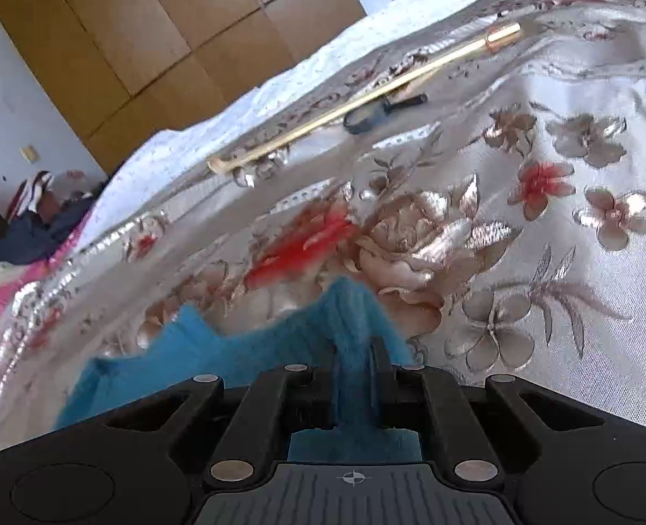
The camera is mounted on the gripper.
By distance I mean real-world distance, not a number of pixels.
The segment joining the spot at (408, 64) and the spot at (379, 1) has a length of seventy-five inches.
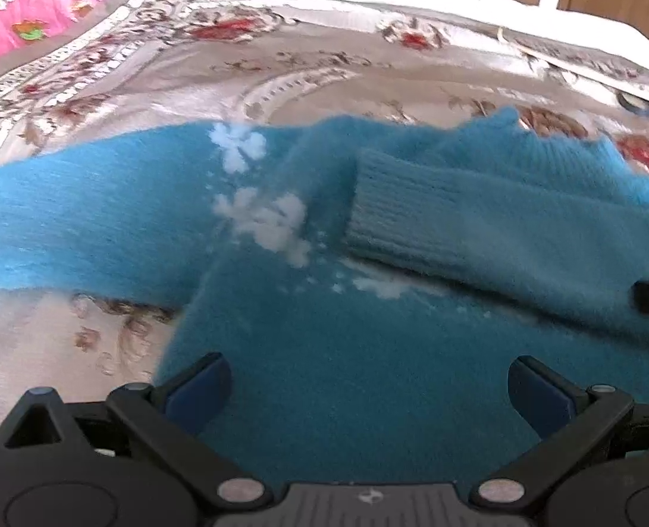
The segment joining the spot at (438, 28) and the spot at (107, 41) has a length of nineteen inches.
